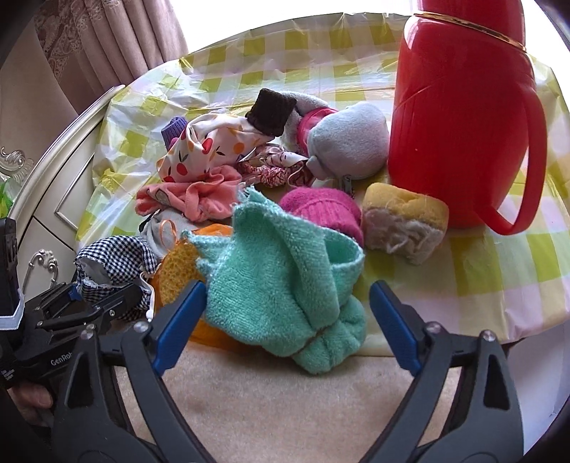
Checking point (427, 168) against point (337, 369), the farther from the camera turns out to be point (427, 168).
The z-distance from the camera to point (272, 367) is 119 mm.
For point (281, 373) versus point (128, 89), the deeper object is point (128, 89).
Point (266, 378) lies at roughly 110 mm from the camera.
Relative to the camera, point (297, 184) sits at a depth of 223 mm.
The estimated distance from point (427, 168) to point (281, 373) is 175 mm.
